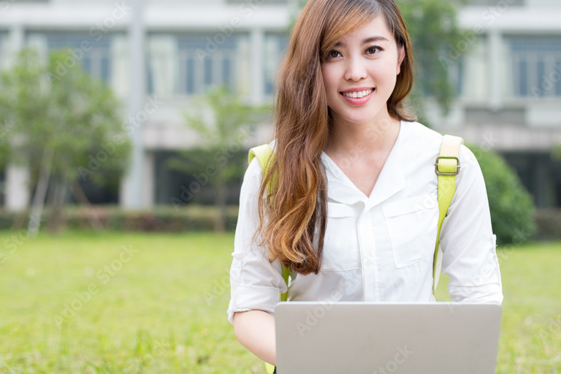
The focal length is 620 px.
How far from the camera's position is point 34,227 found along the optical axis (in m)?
14.0

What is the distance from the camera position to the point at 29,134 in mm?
12847

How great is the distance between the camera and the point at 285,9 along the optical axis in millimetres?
18061

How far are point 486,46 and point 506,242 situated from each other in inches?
346

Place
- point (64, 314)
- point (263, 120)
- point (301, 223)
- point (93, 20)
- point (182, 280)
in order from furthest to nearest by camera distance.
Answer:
point (93, 20)
point (263, 120)
point (182, 280)
point (64, 314)
point (301, 223)

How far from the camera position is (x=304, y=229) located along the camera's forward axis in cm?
167

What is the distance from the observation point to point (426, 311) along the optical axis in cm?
133

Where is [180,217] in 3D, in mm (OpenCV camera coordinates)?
(-2455, 738, 15266)

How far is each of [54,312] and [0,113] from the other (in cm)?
841

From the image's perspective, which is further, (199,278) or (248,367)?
(199,278)

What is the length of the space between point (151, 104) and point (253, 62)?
3233mm

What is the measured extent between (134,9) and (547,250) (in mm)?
12708

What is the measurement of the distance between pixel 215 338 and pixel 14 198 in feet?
49.3

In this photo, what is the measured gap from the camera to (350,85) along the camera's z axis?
1721 millimetres

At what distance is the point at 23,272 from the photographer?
8.20 meters

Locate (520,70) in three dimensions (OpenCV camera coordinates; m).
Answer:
(7.16, -3.48, 18.49)

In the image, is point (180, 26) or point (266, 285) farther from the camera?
point (180, 26)

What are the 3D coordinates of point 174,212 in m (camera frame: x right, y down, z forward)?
(-2.59, 0.62, 15.33)

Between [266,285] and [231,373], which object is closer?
[266,285]

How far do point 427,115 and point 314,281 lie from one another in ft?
46.9

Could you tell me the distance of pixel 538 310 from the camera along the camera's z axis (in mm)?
5684

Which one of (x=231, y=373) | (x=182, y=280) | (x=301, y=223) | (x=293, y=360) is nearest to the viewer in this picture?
(x=293, y=360)

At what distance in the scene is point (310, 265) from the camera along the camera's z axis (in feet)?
5.54
